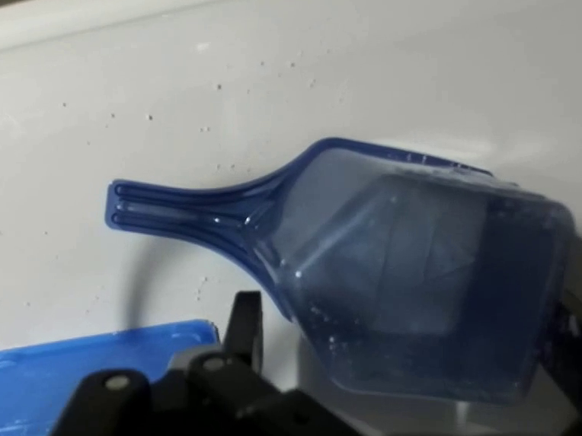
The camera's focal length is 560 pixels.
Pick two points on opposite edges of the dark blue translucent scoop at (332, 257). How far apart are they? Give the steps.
True size: about 13.6 cm
Endpoints: (107, 199), (552, 314)
Size in the image = sqrt((552 - 107)^2 + (314 - 199)^2) = 460 px
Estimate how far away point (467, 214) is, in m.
0.125
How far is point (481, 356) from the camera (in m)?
0.134
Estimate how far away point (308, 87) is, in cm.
18.4
